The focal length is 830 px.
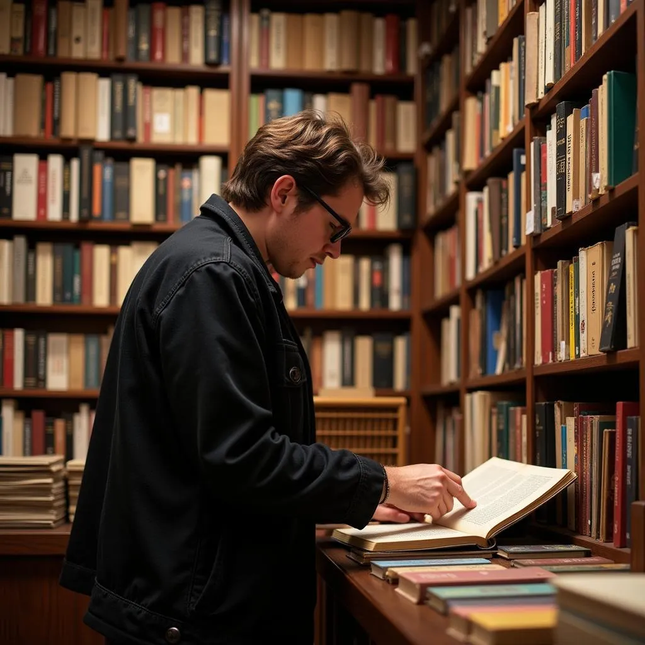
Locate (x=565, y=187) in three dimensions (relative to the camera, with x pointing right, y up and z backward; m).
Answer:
(0.52, 0.29, -1.78)

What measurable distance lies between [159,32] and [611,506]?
2746 mm

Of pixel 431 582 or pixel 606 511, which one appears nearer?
pixel 431 582

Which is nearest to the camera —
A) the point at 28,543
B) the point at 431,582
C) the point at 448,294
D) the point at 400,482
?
the point at 431,582

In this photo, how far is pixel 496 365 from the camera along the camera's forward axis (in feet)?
8.12

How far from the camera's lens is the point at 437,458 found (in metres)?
3.34

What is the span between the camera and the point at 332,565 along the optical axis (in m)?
1.44

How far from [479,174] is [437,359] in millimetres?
1099

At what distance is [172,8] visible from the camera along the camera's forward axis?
3.46 metres

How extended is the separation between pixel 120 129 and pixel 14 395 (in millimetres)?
1159

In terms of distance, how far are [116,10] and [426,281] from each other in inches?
67.1

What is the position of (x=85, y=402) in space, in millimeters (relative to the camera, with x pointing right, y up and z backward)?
(-999, -336, -3502)

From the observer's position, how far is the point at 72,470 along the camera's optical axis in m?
2.42

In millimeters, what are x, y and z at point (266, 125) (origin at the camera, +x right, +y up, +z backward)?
(-110, 387, -1635)

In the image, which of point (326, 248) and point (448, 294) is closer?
point (326, 248)

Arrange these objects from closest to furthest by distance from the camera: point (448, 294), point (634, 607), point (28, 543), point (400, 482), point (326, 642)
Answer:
point (634, 607) < point (400, 482) < point (326, 642) < point (28, 543) < point (448, 294)

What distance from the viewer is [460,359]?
285 cm

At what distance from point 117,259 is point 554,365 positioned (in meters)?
2.15

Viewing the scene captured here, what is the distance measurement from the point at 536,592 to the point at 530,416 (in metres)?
0.96

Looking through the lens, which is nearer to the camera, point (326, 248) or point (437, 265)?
point (326, 248)

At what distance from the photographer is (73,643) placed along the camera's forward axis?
224 cm

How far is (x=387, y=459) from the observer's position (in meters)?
2.80

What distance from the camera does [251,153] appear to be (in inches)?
63.0
